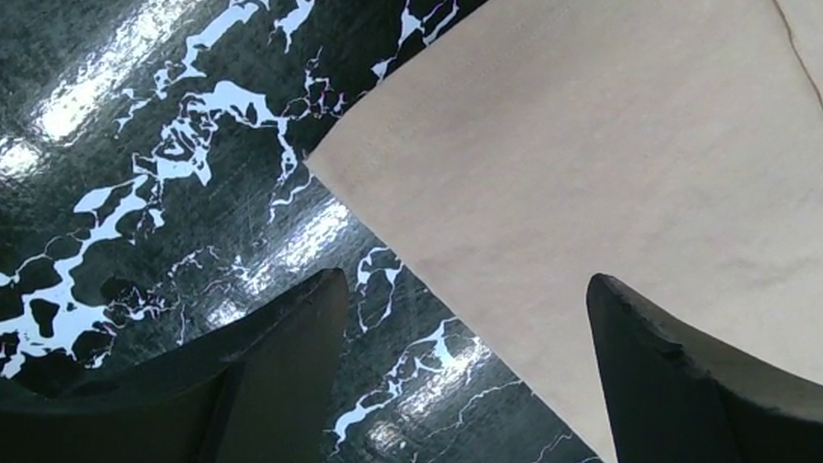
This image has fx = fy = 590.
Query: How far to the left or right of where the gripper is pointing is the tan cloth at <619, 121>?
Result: right 65 mm
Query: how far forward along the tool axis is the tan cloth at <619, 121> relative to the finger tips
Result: 116 mm
